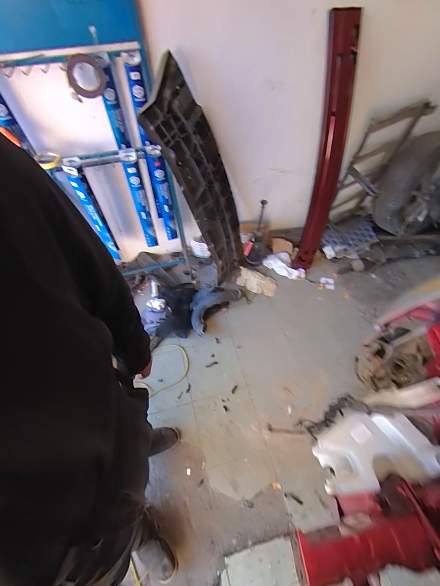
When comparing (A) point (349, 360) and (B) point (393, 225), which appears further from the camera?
(B) point (393, 225)

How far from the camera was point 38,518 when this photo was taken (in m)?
0.204

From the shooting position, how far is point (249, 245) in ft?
5.416

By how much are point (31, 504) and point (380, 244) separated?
87.17 inches

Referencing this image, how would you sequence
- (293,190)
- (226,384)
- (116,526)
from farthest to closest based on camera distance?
(293,190) > (226,384) > (116,526)

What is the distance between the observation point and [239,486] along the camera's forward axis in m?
1.200

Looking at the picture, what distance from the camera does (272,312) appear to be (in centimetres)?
168.2

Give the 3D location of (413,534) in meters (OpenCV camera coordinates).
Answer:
(0.325, 0.406, 0.446)

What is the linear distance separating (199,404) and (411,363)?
96.7cm

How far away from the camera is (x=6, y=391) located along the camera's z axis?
19.3cm

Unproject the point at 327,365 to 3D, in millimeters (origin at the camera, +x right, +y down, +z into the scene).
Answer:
(594, 403, 1463)

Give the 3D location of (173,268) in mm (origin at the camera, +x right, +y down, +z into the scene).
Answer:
(-318, -163, 1798)

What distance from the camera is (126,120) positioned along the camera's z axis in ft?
3.525

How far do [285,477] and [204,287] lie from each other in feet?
3.627

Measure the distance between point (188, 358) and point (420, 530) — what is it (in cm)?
119.6

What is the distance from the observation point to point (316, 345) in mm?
1553

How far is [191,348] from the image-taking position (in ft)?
5.068

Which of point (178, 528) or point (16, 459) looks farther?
point (178, 528)

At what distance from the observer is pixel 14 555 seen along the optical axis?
188mm

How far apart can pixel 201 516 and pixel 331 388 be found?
0.846 metres

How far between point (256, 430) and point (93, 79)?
1605mm

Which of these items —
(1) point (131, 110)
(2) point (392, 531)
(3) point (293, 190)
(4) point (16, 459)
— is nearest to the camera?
(4) point (16, 459)

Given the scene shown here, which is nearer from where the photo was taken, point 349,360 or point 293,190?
point 349,360
